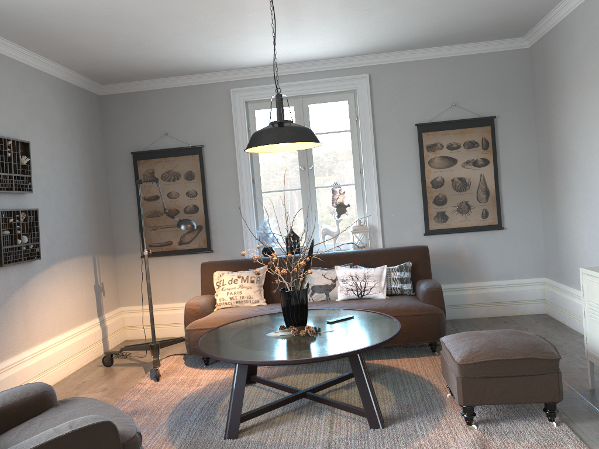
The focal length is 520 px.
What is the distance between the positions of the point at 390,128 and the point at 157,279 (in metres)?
2.93

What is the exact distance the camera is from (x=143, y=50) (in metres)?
4.48

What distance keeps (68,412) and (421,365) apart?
2.51 m

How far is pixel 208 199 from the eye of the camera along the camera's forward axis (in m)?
5.51

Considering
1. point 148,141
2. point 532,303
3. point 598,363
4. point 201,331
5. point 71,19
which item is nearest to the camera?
point 598,363

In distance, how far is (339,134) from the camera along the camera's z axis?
5.39 meters

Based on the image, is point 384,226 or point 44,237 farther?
point 384,226

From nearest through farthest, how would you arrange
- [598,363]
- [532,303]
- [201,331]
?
[598,363]
[201,331]
[532,303]

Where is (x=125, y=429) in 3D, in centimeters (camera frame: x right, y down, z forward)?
(-71, 85, 211)

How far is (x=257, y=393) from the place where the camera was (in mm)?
3593

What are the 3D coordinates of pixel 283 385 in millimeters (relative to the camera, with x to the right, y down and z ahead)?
(-108, 1109, 3497)

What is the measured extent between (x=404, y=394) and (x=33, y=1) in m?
3.47

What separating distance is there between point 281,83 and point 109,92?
1.86 meters

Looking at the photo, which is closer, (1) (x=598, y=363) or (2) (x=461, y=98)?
(1) (x=598, y=363)

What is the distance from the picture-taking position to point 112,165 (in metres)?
5.59

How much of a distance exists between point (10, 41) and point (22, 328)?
7.22ft

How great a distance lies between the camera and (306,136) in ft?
10.3

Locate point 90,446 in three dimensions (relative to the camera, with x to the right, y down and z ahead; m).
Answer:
(-0.77, 0.83, 1.92)

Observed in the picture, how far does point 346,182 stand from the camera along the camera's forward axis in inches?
213

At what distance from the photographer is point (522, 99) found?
17.0ft

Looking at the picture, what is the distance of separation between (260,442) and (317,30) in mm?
3213

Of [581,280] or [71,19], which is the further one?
[71,19]

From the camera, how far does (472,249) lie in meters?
5.27
